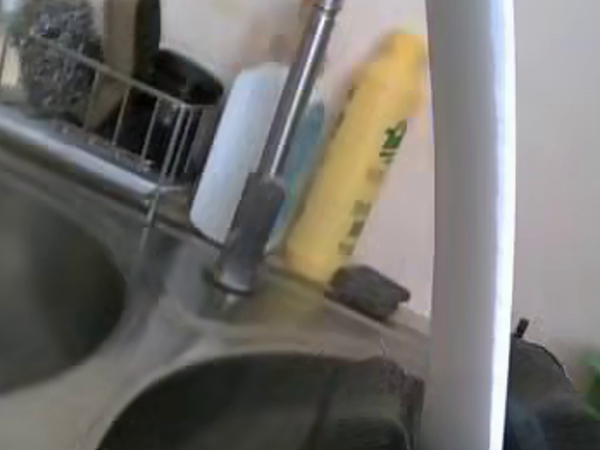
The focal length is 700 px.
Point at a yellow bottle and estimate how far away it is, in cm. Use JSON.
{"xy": [354, 140], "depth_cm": 49.4}
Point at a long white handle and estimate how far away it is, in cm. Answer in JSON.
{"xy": [464, 183], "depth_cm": 7.2}
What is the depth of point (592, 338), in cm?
56.7
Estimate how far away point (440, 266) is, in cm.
7.4
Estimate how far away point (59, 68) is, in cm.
48.6
